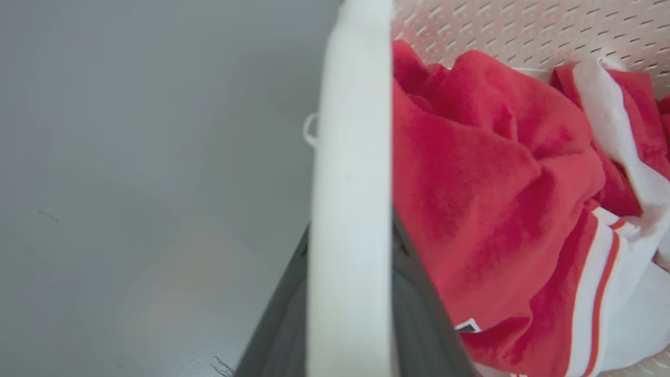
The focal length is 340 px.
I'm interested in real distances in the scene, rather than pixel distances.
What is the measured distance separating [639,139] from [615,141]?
0.01 metres

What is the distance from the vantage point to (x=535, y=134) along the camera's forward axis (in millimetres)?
136

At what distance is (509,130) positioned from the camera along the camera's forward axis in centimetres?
12.6

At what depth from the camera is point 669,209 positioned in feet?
0.51

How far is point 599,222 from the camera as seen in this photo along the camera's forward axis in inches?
5.41

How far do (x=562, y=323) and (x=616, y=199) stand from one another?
7.2 cm

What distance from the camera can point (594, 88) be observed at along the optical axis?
0.513ft

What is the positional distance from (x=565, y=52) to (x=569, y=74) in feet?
0.04

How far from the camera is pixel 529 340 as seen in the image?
0.464 feet

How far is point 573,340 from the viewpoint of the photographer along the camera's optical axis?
14.1 cm

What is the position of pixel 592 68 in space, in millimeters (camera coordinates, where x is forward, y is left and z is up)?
(157, -125, 58)

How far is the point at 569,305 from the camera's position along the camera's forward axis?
0.448 feet

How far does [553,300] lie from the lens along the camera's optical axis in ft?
0.45

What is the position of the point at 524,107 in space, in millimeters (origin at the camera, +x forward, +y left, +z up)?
(138, -79, 34)

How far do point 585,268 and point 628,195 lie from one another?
5.5cm

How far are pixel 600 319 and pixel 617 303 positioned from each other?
0.049ft

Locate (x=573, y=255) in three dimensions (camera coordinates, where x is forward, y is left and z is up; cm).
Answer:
(13.6, -9.9, -2.8)
